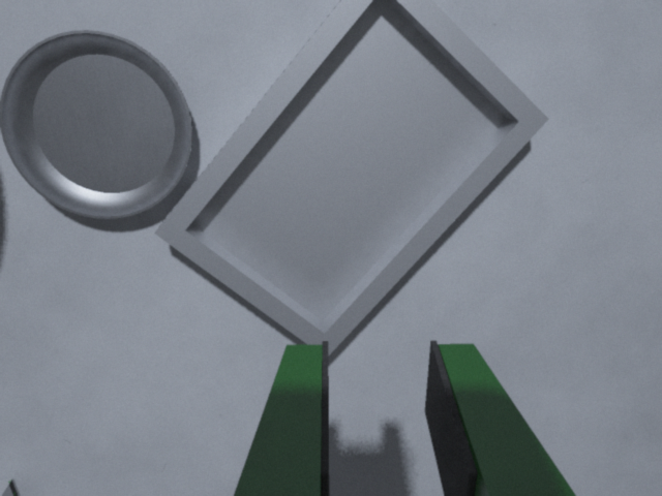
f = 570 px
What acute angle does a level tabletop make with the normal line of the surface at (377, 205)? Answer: approx. 90 degrees
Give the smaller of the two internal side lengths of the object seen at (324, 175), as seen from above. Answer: approx. 7.3 cm
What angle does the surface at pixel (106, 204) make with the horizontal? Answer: approx. 41 degrees
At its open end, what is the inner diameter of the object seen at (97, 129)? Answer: approx. 6.9 cm
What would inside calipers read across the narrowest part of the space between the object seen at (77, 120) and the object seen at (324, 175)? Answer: approx. 0.5 cm
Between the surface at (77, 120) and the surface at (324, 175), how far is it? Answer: approx. 10.0 cm
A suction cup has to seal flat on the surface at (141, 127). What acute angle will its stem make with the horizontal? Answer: approx. 90 degrees
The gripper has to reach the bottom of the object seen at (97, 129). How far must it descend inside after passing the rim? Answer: approx. 0.9 cm
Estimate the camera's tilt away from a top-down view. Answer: approx. 19 degrees
